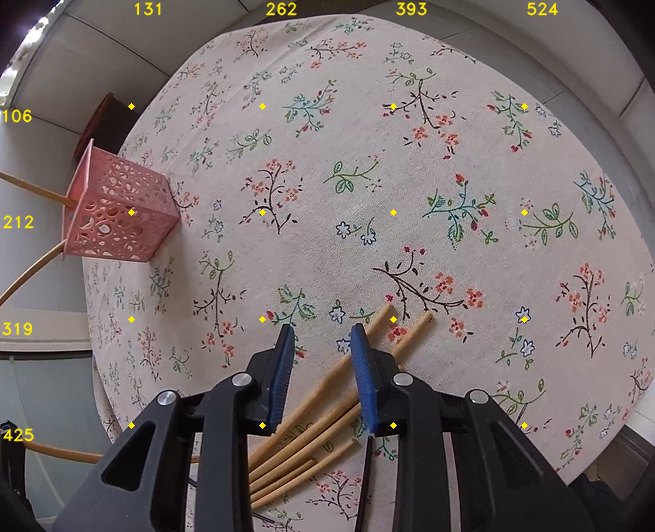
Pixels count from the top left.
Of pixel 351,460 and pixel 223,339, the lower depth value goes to pixel 351,460.
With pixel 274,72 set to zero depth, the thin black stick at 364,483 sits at -6.4 centimeters.
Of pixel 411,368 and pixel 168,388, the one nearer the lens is pixel 411,368.
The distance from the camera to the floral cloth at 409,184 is 13.1 centimeters.
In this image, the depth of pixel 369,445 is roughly 12.3 centimeters.
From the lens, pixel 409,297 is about 12.6 centimeters away.
